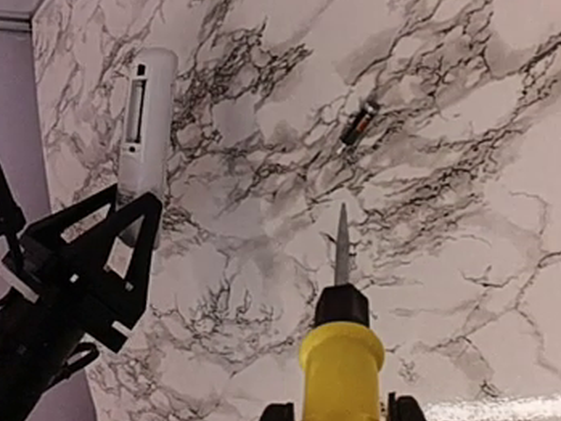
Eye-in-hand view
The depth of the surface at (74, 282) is 331 mm.
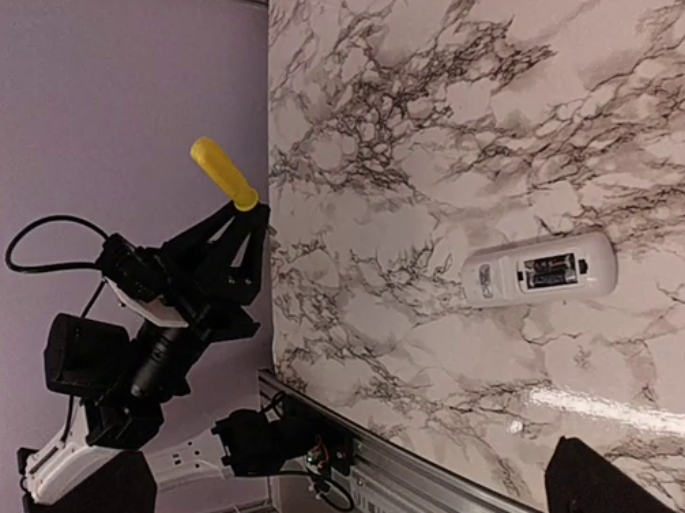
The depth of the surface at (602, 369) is 303 mm.
